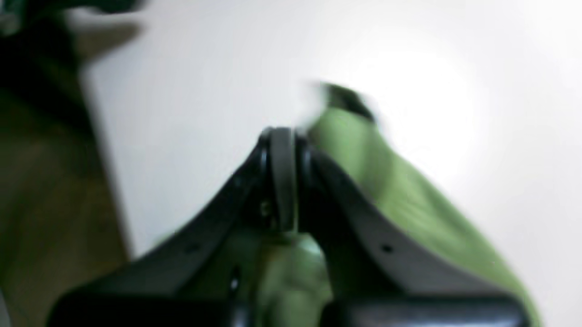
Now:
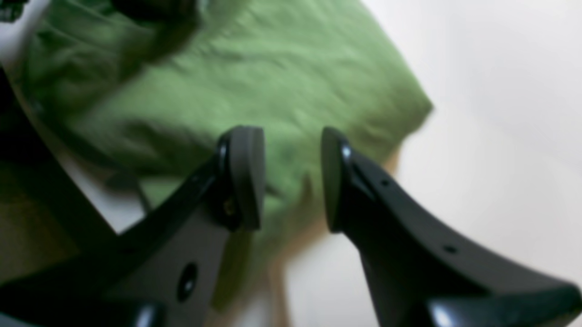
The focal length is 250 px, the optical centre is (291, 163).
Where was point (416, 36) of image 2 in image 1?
out of view
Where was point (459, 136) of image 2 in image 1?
out of view
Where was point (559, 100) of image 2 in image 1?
out of view
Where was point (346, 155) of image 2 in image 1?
on the gripper
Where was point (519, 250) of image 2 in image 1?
out of view
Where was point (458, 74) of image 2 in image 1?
out of view
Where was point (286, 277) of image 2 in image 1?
out of view
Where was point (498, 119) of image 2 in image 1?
out of view
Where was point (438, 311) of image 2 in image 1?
on the gripper
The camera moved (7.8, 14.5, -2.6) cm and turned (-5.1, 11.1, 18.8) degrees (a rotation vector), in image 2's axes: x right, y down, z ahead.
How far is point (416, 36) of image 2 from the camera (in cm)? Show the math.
In image 1: out of view, so can't triangulate
Depth ~ 22.1 cm
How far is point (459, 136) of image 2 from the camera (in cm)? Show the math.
In image 1: out of view, so can't triangulate
Depth ~ 20.9 cm
